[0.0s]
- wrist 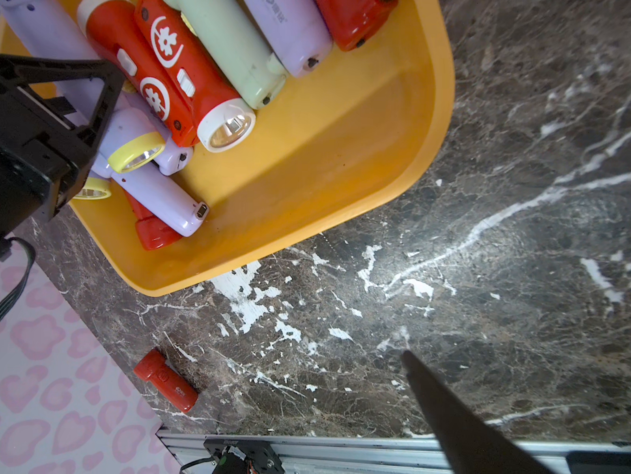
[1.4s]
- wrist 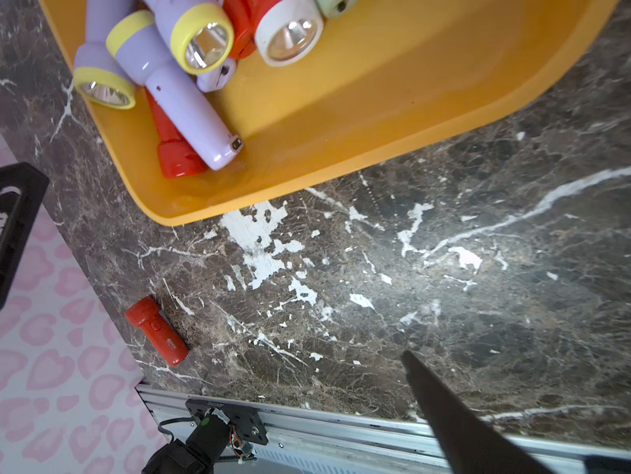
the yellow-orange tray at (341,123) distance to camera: 213 mm
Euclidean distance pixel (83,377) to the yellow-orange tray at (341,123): 756 mm
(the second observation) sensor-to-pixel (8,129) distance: 486 mm
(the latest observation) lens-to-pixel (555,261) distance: 189 mm
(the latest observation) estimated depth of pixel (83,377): 588 mm
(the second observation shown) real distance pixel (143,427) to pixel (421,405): 856 mm
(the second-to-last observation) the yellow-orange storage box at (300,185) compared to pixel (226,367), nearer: the yellow-orange storage box at (300,185)
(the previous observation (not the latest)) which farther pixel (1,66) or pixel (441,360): pixel (441,360)
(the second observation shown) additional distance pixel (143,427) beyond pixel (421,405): 594 mm
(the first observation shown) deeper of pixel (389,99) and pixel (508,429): pixel (508,429)
